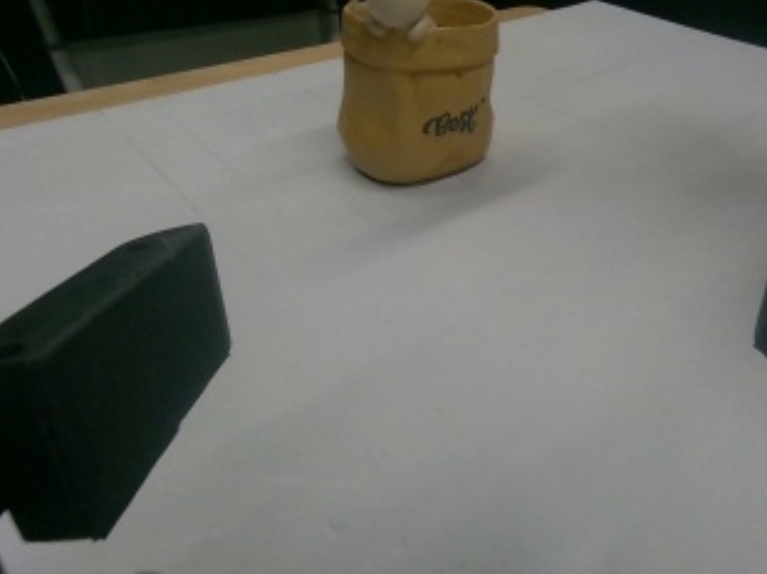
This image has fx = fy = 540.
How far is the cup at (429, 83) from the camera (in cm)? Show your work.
True span: about 7.3 cm
Edge pixels: (344, 79), (490, 86)
Apparent span = sqrt((490 - 344)^2 + (86 - 79)^2) = 146 px
Depth = focal length * true span / apparent span = 540 * 7.3 / 146 = 27.0 cm
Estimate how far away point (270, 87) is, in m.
0.383
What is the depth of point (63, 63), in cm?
131.6
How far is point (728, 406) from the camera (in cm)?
18.3
